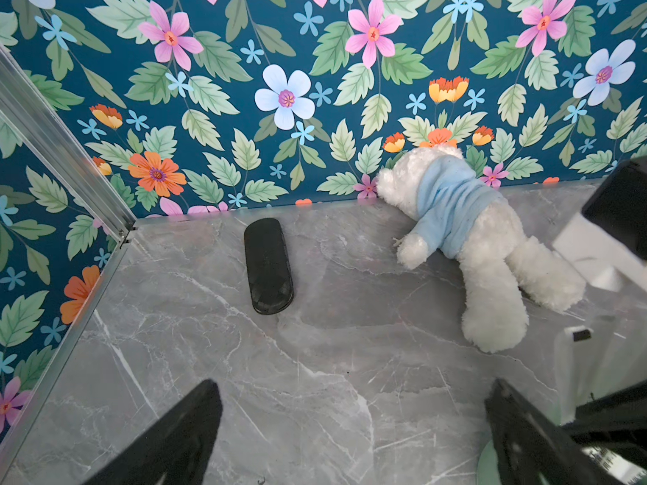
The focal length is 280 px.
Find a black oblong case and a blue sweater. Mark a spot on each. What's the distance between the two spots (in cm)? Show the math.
Black oblong case: pixel (269, 271), depth ≈ 40.5 cm
Blue sweater: pixel (458, 222), depth ≈ 37.7 cm
Gap in the image plane ≈ 26.7 cm
Depth gap = 40.5 - 37.7 = 2.8 cm
Straight-line distance = √(gap in the image plane² + depth gap²) = √(26.7² + 2.8²) = 26.8 cm
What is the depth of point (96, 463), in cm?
29.6
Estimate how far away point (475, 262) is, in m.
0.37
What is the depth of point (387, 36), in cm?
38.3
